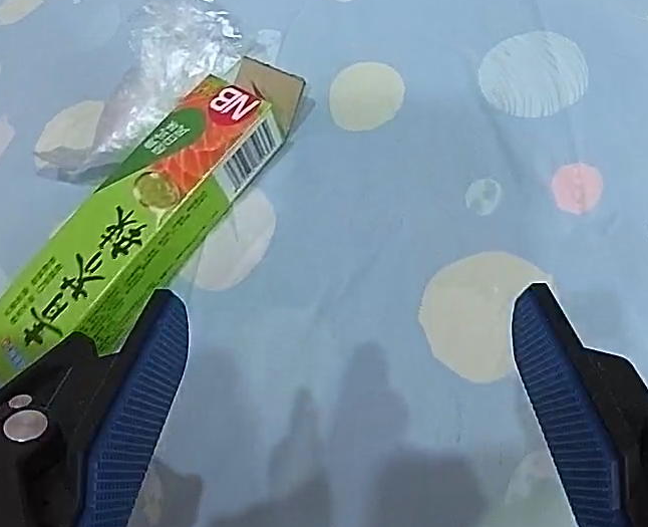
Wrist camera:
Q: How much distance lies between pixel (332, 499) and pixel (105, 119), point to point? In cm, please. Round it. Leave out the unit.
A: 18
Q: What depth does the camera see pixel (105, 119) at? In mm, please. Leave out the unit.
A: 259
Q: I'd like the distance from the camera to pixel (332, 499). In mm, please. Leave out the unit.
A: 183
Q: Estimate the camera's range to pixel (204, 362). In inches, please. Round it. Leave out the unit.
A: 9
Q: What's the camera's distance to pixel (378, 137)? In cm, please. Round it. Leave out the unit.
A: 24
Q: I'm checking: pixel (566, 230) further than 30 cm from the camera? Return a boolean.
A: False
